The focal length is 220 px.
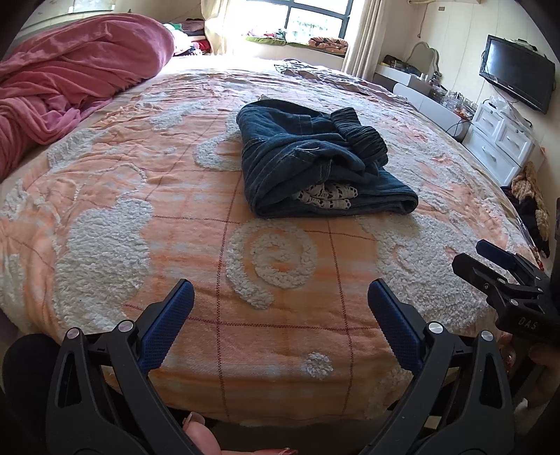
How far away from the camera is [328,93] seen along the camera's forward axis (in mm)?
613

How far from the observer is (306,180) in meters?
0.16

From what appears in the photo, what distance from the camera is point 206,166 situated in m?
0.22

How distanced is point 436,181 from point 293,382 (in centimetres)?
38.3

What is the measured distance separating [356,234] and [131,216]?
18.9 centimetres

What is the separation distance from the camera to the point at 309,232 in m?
0.17

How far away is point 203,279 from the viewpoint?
0.12 meters

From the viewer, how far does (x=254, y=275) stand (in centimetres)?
13.3

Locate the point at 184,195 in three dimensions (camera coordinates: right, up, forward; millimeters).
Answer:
(-84, 24, 177)

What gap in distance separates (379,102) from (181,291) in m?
0.91

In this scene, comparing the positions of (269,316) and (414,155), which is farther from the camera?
(414,155)

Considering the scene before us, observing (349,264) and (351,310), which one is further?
(349,264)

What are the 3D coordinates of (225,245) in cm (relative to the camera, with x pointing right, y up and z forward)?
(-3.7, -1.6, 14.5)

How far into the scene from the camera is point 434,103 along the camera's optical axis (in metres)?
1.29

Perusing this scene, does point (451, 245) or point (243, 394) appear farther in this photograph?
point (451, 245)

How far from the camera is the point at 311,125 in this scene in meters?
0.23

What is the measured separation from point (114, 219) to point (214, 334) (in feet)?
0.41
